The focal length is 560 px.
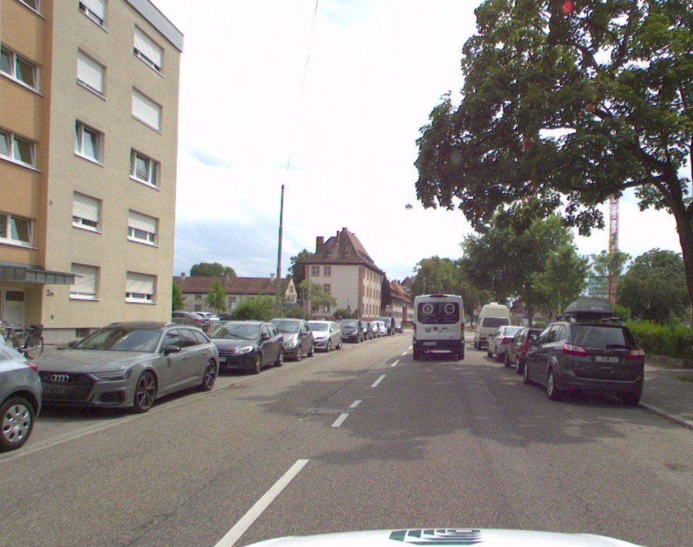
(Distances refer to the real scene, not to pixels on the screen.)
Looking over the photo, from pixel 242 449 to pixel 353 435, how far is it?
1464 mm

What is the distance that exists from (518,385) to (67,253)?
18108mm

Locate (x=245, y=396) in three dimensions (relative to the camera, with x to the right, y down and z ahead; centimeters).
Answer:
(-197, 251, 1160)

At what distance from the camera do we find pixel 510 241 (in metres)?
39.9

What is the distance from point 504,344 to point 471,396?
990 centimetres

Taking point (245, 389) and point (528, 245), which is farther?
point (528, 245)

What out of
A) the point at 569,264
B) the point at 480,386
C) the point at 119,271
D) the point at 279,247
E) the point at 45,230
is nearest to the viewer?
the point at 480,386

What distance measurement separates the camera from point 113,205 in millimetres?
25894

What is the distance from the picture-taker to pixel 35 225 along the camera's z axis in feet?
72.6

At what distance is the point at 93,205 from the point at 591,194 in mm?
20496

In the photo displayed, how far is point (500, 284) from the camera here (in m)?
42.8

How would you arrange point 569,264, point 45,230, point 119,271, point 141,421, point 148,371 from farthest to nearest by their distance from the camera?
point 569,264 → point 119,271 → point 45,230 → point 148,371 → point 141,421

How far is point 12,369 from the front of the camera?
23.8 feet

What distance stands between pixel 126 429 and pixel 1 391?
5.81 ft

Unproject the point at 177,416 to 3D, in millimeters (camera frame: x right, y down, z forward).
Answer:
(-2645, 2317, 9345)

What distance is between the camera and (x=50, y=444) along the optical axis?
7.52 m

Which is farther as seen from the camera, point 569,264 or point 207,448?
point 569,264

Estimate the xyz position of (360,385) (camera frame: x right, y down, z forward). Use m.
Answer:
(0.39, 2.62, 13.01)

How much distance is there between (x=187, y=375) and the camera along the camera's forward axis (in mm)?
11617

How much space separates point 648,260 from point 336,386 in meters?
59.4

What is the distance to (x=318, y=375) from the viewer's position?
16008mm

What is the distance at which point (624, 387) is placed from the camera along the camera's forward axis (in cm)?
979

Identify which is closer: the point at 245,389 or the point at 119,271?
the point at 245,389
